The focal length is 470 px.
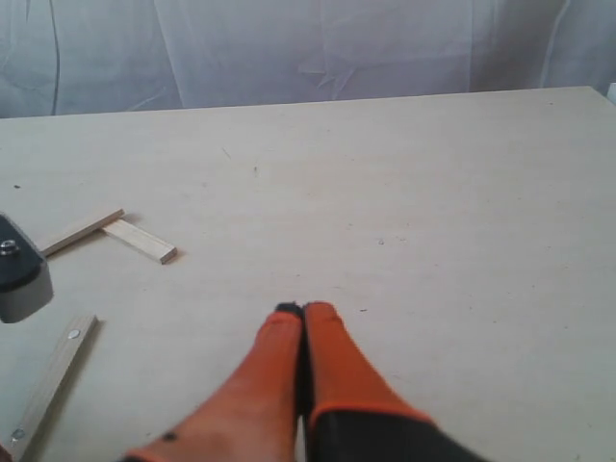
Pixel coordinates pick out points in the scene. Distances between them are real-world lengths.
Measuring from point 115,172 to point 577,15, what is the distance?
65.3 centimetres

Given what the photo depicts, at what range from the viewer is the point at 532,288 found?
14.02 inches

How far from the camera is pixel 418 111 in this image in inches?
24.63

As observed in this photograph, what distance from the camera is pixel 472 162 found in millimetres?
510

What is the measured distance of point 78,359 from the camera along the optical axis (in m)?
0.332

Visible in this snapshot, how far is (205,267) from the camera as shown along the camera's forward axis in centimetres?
40.1

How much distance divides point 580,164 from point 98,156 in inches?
21.37

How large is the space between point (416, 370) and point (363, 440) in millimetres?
260

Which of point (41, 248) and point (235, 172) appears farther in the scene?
point (235, 172)

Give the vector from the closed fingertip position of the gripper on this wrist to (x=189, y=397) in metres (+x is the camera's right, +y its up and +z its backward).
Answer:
(-0.073, -0.085, -0.180)

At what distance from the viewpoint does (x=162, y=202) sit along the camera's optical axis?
48.8 centimetres

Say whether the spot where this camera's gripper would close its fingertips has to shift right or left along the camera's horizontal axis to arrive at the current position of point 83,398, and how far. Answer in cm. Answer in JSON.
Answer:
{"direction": "left", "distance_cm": 14.2}

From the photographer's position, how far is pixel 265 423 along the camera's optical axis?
68mm

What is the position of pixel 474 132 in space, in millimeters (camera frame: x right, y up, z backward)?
(199, 95, -565)

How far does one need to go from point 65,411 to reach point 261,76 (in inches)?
22.95

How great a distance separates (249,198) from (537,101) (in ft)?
1.335

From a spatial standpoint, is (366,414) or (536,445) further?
(536,445)

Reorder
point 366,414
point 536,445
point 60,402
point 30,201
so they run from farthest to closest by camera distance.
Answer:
point 30,201
point 60,402
point 536,445
point 366,414

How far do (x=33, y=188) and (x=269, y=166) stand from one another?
0.859 ft

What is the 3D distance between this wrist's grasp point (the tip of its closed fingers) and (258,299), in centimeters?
25.0

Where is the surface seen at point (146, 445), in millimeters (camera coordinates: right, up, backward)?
(-93, -135, -278)

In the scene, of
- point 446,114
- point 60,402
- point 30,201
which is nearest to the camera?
point 60,402

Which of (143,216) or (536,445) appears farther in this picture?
(143,216)

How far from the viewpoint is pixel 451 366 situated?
1.004 feet

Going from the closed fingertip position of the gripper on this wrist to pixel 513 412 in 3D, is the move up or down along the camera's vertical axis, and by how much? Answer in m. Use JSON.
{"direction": "down", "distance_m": 0.085}

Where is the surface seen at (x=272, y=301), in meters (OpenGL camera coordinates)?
(-0.026, -0.068, -0.362)

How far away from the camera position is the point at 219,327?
13.60 inches
